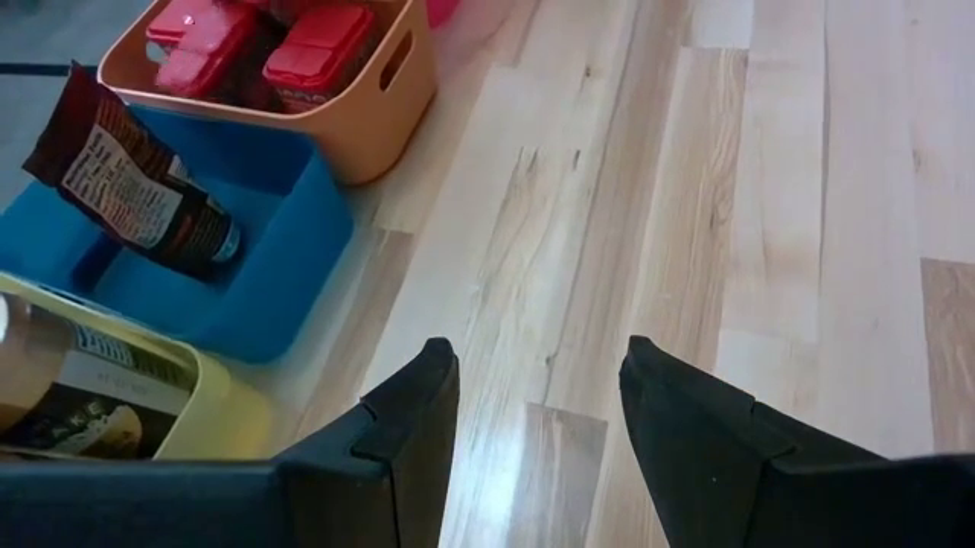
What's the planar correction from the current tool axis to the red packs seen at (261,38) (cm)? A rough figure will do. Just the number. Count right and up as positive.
(-16, 9)

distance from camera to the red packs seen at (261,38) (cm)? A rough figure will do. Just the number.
31

